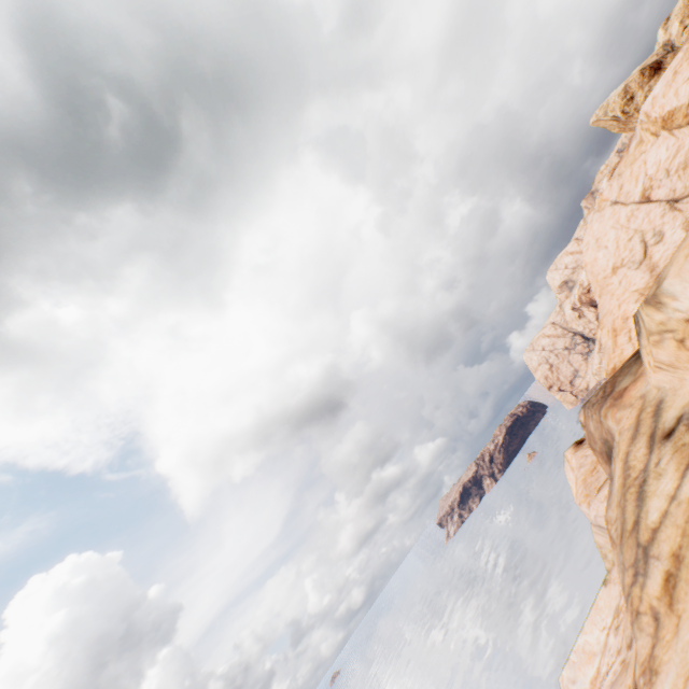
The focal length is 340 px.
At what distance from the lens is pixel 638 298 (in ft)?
55.9

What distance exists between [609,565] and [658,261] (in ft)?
46.2

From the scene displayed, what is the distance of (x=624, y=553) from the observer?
7754 millimetres

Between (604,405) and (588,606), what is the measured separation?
59500 mm

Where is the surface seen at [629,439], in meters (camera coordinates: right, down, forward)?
(7.66, 2.56, 9.27)

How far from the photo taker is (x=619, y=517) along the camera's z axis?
28.0 feet

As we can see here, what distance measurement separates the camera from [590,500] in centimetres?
2067

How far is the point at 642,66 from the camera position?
7262 cm

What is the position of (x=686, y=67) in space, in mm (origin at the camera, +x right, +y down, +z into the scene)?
(13379, -10851, 13484)

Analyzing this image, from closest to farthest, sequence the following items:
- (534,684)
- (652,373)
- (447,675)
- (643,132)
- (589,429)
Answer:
1. (652,373)
2. (589,429)
3. (643,132)
4. (534,684)
5. (447,675)

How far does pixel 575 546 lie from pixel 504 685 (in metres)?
26.3

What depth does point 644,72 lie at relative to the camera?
68.7 meters

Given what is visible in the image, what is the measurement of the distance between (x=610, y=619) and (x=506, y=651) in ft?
227

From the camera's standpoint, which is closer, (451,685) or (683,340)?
(683,340)

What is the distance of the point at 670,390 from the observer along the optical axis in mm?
8633

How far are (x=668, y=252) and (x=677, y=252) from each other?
12.2 metres

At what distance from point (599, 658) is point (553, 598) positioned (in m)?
62.6

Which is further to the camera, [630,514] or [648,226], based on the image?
[648,226]

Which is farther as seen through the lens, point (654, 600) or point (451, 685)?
point (451, 685)

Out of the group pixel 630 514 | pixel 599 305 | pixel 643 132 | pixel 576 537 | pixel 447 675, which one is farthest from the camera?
pixel 447 675

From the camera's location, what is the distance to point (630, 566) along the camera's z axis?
7.34m

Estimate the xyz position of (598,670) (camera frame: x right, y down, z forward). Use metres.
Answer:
(9.81, 12.60, 13.33)

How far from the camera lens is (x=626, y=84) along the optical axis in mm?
71375
